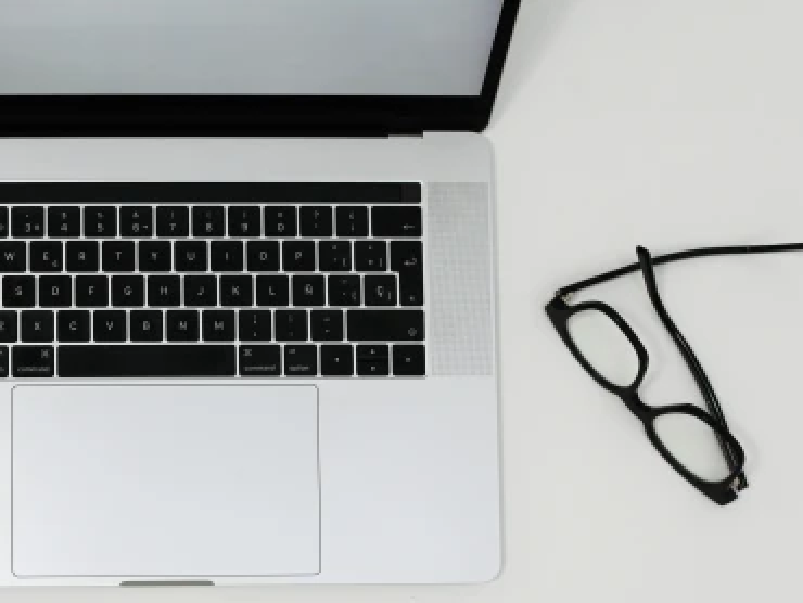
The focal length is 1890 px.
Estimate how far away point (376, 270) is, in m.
0.979
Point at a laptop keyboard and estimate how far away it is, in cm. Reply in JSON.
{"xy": [163, 283], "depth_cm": 97.6}
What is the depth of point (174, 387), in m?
0.973
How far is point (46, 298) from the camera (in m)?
0.975
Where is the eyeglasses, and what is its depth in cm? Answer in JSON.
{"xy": [632, 363], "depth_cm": 99.7}
